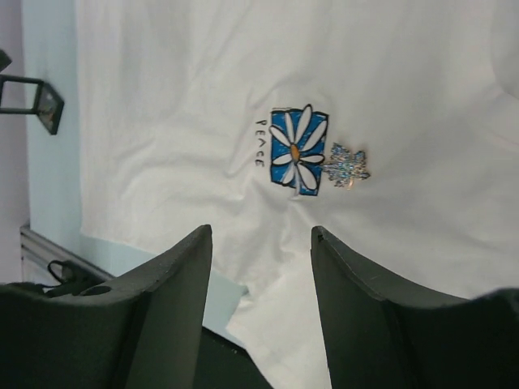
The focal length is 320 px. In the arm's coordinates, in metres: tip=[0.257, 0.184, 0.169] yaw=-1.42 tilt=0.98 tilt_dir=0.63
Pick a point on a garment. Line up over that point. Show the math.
Garment: at (199, 89)
Going straight down, the gripper lands at: (360, 207)
Offset right in the image ≈ -0.186 m
Offset up in the image ≈ 0.127 m
Image right, in the arm's axes = (cos(yaw), sin(yaw)) = (cos(-1.42), sin(-1.42)) = (0.150, -0.989)
Image up, in the arm's axes = (-sin(yaw), cos(yaw)) = (0.989, 0.150)
Move = offset right × image right + offset up × image up = -0.186 × (0.150, -0.989) + 0.127 × (0.989, 0.150) = (0.098, 0.203) m
Target = tip + move = (0.257, 0.184) + (0.098, 0.203) = (0.355, 0.387) m
Length of the move = √(0.098² + 0.203²) = 0.225 m
Already lined up (within 0.02 m)? 0.225 ≥ 0.02, so no
